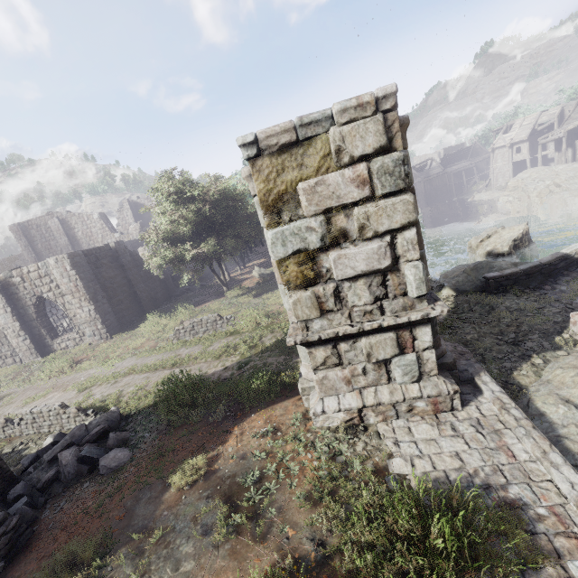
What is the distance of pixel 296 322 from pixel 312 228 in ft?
7.51

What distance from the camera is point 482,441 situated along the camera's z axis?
516cm

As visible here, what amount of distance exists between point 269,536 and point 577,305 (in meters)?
10.6

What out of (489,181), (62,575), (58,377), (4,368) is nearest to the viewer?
(62,575)

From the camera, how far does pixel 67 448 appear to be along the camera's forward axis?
7793mm

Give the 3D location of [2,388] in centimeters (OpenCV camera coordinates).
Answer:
(-1508, 525, 1520)

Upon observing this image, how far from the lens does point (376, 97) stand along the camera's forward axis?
440 centimetres

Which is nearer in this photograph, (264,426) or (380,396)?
(380,396)

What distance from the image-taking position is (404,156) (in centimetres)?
459

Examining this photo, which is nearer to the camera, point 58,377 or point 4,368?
point 58,377

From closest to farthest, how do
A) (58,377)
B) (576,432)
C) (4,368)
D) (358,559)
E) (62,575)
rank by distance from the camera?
(358,559) < (62,575) < (576,432) < (58,377) < (4,368)

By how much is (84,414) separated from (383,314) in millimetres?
9717

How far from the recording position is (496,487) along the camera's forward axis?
4.42 metres

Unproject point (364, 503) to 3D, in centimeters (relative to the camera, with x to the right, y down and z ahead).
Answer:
(117, 332, 447)

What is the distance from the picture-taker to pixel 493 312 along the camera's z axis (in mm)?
9719

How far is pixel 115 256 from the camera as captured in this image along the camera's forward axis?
2156 centimetres

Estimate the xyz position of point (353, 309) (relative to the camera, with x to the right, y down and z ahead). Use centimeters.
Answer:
(126, 40, 562)

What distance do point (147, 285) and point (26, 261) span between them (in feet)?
81.8

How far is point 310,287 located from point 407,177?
250 centimetres

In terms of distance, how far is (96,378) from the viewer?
12.6 metres

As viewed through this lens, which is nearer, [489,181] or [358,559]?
[358,559]

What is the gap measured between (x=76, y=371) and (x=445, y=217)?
155 feet

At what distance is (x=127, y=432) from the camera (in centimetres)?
817
